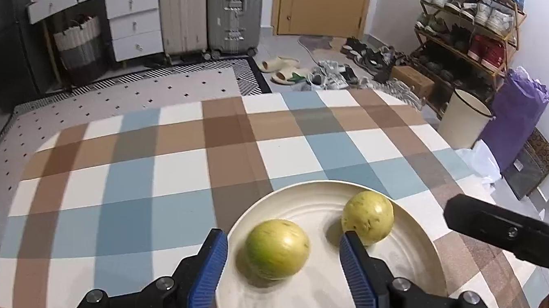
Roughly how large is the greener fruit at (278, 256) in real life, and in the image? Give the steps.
Physical span ≈ 4.5 cm
Edges: (252, 229), (295, 273)
Span in pixels = √((295 - 252)² + (273 - 229)²) = 62 px
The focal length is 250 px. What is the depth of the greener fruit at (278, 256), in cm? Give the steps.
Depth = focal length · physical span / span in pixels = 250 · 4.5 / 62 = 18.1 cm
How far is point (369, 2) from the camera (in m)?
1.83
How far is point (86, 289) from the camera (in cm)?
15.3
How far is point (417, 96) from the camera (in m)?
1.23
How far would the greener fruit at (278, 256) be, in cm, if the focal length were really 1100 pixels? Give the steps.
Depth = focal length · physical span / span in pixels = 1100 · 4.5 / 62 = 79.8 cm
